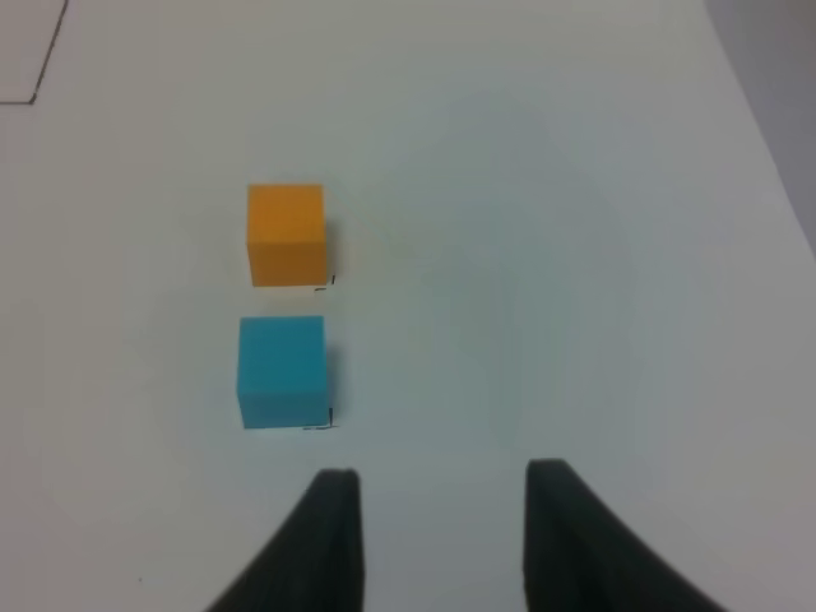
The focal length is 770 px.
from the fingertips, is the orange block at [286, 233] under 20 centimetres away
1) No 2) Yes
1) No
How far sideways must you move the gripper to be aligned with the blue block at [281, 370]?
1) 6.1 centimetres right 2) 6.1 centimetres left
2) 6.1 centimetres left
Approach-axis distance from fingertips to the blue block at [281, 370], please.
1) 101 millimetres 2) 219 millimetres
2) 219 millimetres
